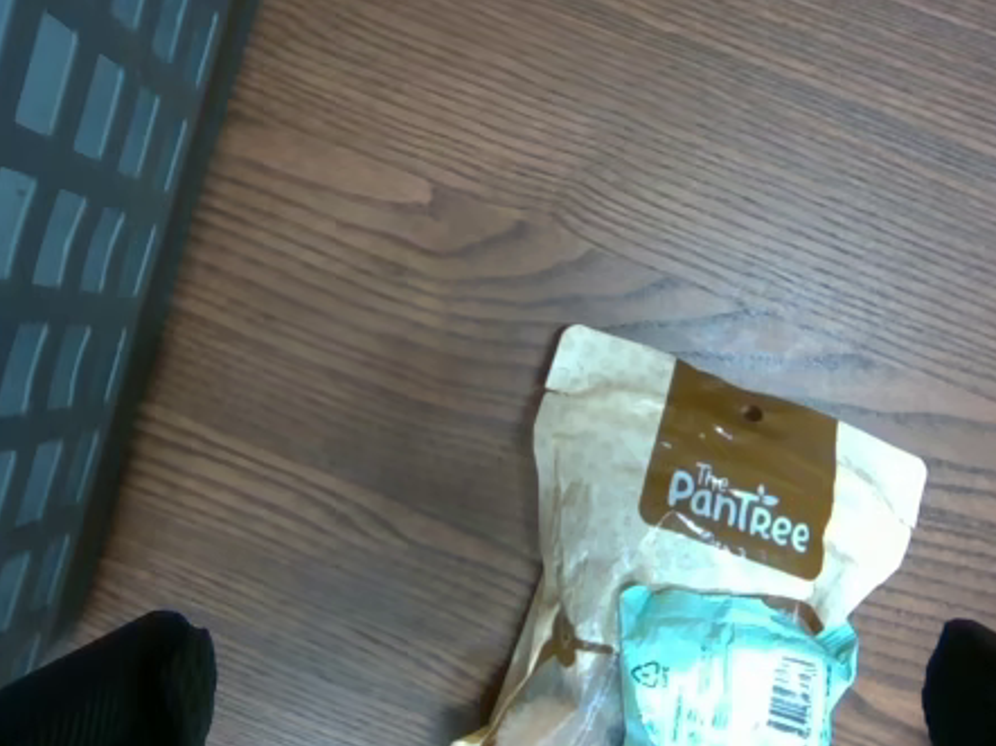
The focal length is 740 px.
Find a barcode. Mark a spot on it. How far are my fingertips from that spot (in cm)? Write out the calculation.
Where the fingertips would meet: pixel (546, 657), depth: about 9.5 cm
Barcode: pixel (789, 711), depth: about 23.5 cm
Forward = object depth - fingertip depth = 23.5 - 9.5 = 14.0 cm
Right of the fingertips: about 7.7 cm
Down from the fingertips: about 6.7 cm
Distance = sqrt(forward^2 + right^2 + down^2) = sqrt(14.0^2 + 7.7^2 + 6.7^2) = 17.3 cm
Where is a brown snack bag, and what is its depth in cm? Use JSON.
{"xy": [715, 494], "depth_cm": 25.7}
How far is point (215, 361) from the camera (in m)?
0.290
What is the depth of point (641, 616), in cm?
24.0
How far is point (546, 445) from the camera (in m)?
0.265
